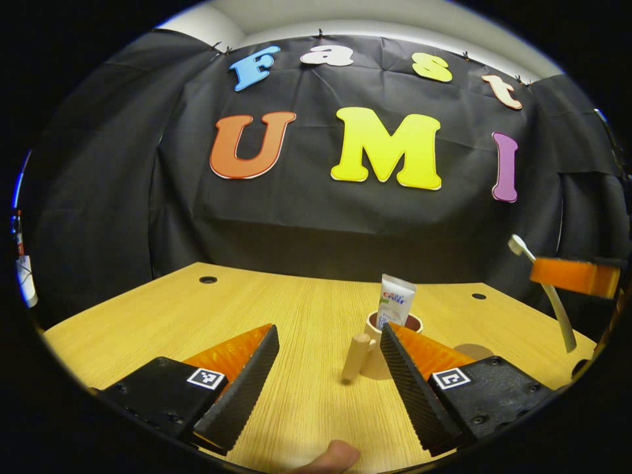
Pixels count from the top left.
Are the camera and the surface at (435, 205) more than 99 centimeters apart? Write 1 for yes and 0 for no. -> 0
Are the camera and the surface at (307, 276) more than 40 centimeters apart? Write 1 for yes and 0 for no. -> 1
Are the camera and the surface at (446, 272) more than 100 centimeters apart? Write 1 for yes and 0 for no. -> 0
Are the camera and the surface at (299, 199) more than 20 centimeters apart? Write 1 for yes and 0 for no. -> 1
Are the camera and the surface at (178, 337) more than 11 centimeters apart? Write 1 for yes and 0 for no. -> 1
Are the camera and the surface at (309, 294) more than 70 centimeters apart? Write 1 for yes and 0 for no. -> 0
